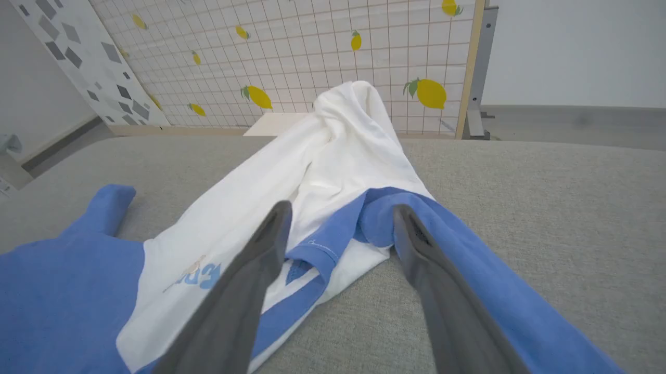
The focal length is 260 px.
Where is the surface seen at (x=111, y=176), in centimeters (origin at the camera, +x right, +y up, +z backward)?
(-34.1, 1.5, -38.4)

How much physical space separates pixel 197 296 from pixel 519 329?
8.36 inches

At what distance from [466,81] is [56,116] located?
2.240 metres

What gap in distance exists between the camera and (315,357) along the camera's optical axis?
0.533 ft

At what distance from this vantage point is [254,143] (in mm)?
392

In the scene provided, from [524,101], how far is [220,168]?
943 mm

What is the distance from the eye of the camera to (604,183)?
0.229 m

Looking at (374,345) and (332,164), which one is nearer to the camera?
(374,345)

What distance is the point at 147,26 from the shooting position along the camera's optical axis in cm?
88.1

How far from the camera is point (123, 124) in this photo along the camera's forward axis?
1364mm

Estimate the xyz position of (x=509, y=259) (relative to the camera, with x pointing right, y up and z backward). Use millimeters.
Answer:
(129, -54, -187)

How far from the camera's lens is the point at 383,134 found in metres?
0.241

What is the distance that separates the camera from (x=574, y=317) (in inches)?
6.06

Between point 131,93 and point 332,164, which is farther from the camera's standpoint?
point 131,93

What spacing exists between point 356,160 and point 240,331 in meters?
0.192

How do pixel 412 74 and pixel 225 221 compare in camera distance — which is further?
pixel 412 74

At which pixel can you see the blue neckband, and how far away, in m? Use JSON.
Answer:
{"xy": [317, 249], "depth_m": 0.186}

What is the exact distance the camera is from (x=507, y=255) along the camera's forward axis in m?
0.190
